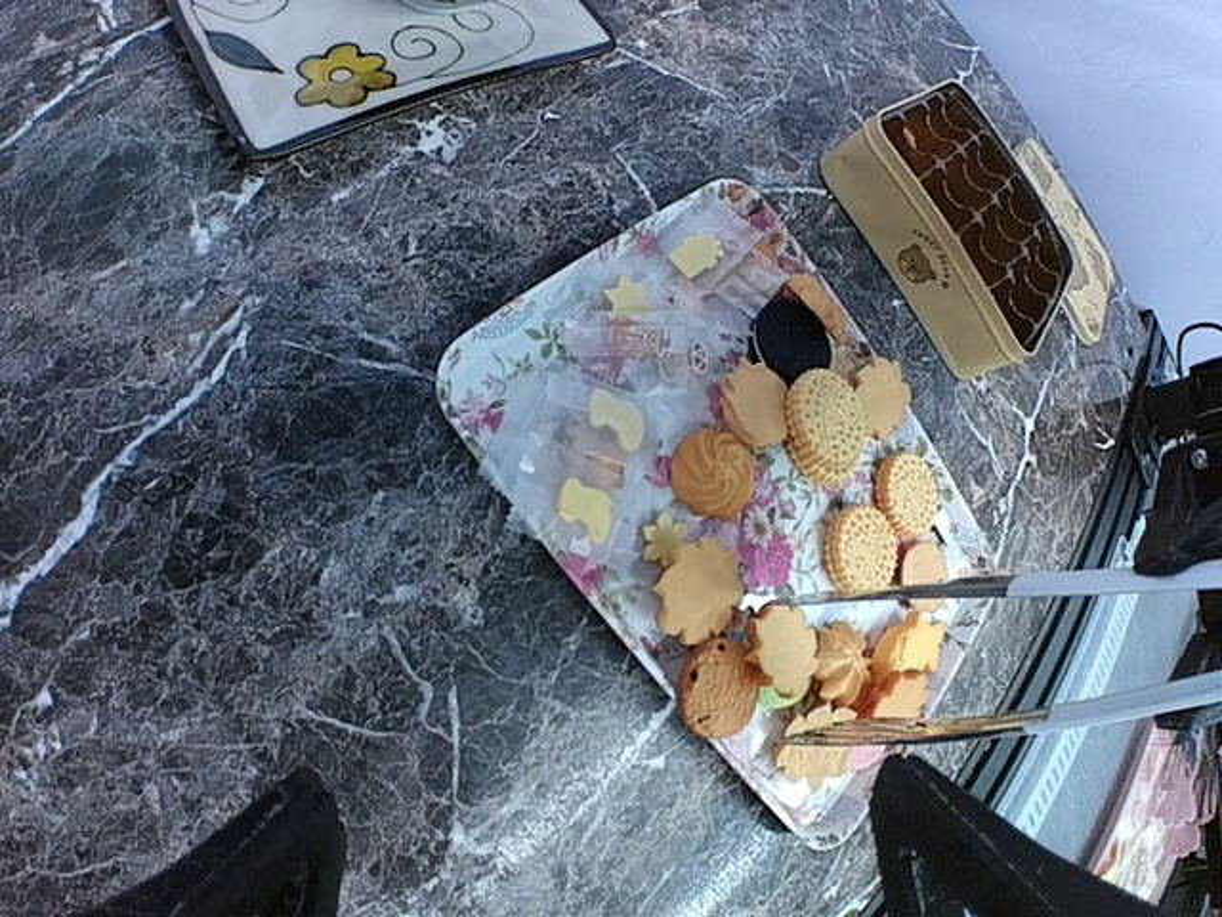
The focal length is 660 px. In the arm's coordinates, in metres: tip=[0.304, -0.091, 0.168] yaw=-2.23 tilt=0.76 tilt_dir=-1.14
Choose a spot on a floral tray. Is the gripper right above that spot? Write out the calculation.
Floral tray: at (485, 371)
Going straight down, the gripper lands at: (438, 697)
Offset right in the image ≈ 0.013 m
Offset up in the image ≈ 0.125 m
Image right, in the arm's axes = (cos(yaw), sin(yaw)) = (cos(-2.23), sin(-2.23)) = (-0.612, -0.790)
Image up, in the arm's axes = (-sin(yaw), cos(yaw)) = (0.790, -0.612)
Move = offset right × image right + offset up × image up = 0.013 × (-0.612, -0.790) + 0.125 × (0.790, -0.612) = (0.091, -0.087) m
Goal = tip + move = (0.304, -0.091) + (0.091, -0.087) = (0.395, -0.178) m
Length of the move = √(0.091² + (-0.087)²) = 0.126 m
Lined up (within 0.02 m)? 0.126 ≥ 0.02, so no
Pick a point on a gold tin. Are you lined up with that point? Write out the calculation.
Gold tin: at (927, 180)
Going straight down, the gripper lands at: (438, 697)
Offset right in the image ≈ 0.267 m
Offset up in the image ≈ 0.280 m
Image right, in the arm's axes = (cos(yaw), sin(yaw)) = (cos(-2.23), sin(-2.23)) = (-0.612, -0.790)
Image up, in the arm's axes = (-sin(yaw), cos(yaw)) = (0.790, -0.612)
Move = offset right × image right + offset up × image up = 0.267 × (-0.612, -0.790) + 0.280 × (0.790, -0.612) = (0.058, -0.382) m
Goal = tip + move = (0.304, -0.091) + (0.058, -0.382) = (0.362, -0.473) m
Length of the move = √(0.058² + (-0.382)²) = 0.386 m
Lined up (within 0.02 m)? 0.386 ≥ 0.02, so no
